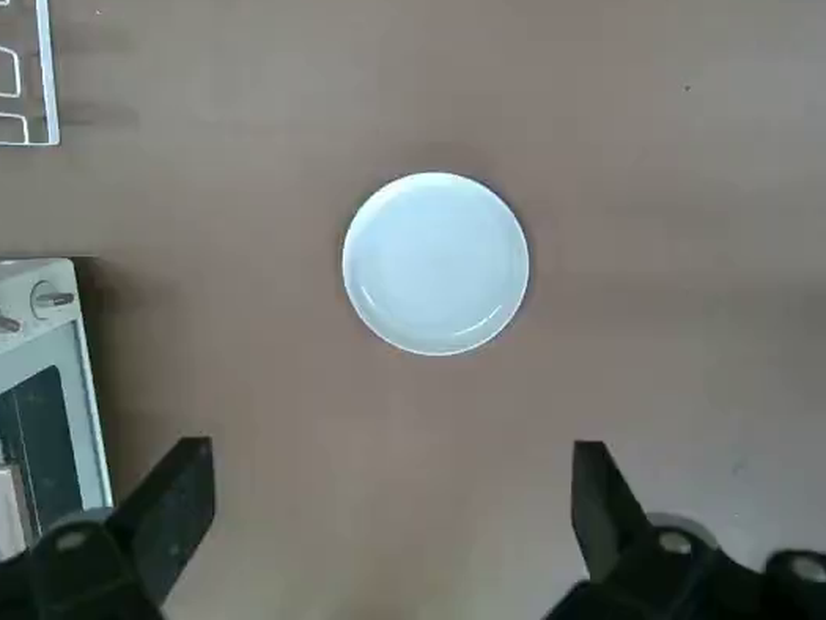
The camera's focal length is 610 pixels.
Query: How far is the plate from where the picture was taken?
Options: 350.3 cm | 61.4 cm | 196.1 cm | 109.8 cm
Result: 61.4 cm
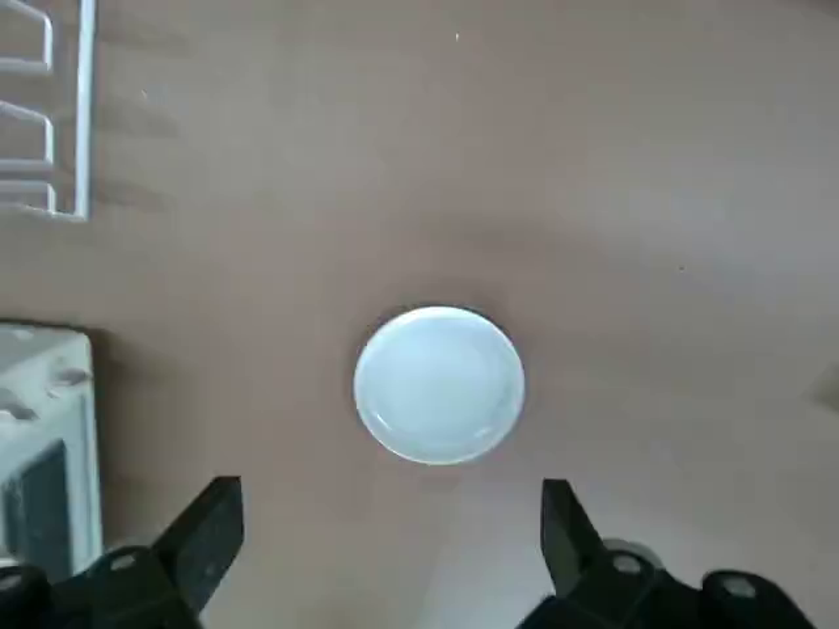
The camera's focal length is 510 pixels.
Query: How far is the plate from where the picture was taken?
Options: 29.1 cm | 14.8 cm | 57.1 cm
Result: 57.1 cm
